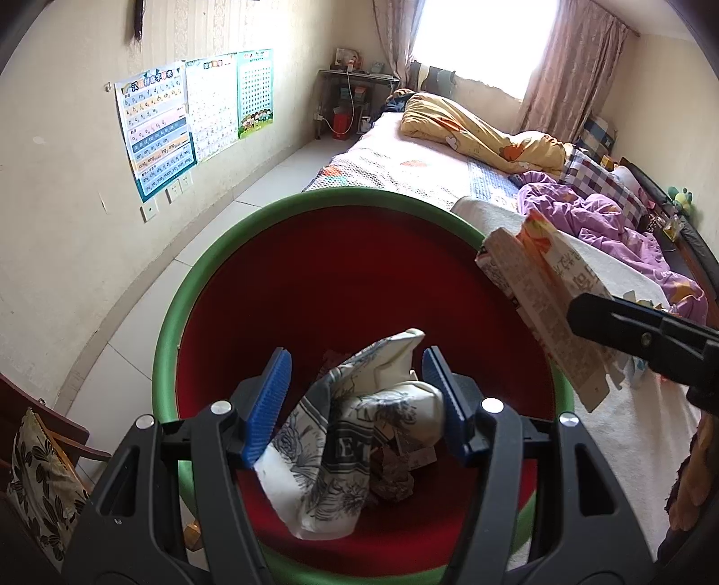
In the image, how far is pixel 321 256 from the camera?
20.2 cm

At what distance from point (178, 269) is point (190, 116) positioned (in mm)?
761

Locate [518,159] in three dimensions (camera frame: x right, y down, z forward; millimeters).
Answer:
(932, -710, 1292)

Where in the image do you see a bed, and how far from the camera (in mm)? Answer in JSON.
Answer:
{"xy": [404, 166], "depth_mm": 1125}

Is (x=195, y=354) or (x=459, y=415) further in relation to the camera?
(x=195, y=354)

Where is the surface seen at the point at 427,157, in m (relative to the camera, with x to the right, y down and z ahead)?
(0.346, -0.620, 1.247)

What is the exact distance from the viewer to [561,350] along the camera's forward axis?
0.102 meters

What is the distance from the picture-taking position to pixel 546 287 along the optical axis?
0.343 ft

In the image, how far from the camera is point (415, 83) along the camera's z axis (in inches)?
81.88

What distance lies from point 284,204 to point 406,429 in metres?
0.145

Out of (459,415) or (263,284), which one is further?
(263,284)

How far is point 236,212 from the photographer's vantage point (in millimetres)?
1513

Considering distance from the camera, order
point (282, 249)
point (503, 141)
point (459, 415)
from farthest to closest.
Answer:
point (503, 141), point (282, 249), point (459, 415)

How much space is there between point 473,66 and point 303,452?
2.891m

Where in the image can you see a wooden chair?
(56, 422)

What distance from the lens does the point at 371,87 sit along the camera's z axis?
2.140 metres

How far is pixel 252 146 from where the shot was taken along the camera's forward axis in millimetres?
1565

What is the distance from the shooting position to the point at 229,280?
0.157 metres

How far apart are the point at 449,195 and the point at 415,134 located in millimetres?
637
